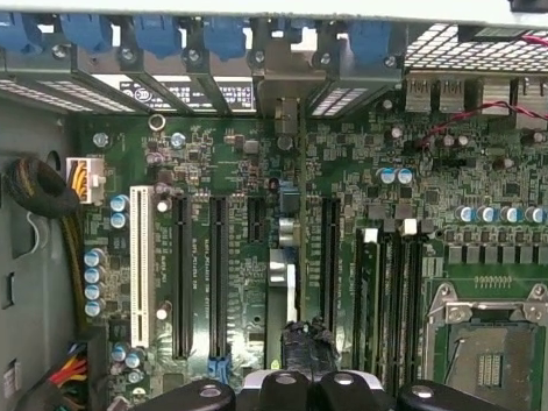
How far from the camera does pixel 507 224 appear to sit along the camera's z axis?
25.7 centimetres

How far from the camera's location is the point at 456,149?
0.827 ft

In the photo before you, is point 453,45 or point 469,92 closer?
point 453,45

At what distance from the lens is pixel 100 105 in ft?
0.711

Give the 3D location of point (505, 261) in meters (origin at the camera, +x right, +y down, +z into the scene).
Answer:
(0.131, 0.031, 0.254)

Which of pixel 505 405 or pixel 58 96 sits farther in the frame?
pixel 505 405

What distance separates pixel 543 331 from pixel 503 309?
0.029 metres

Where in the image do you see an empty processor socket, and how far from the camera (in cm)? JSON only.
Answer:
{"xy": [488, 342], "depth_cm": 26.0}

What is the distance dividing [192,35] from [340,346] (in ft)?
0.617

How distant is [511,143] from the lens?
25.4 cm

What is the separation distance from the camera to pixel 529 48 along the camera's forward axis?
0.574ft

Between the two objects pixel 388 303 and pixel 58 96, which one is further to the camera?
pixel 388 303

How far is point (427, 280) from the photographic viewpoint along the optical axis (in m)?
0.258

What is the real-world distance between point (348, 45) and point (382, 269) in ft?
0.482

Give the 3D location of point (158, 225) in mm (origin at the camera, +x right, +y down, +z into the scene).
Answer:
(-63, 11, 252)

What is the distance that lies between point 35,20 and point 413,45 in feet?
0.432

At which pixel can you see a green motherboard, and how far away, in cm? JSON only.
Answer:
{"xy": [249, 210], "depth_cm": 25.2}

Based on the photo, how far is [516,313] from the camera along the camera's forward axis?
259mm

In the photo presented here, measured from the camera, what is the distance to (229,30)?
12.9cm
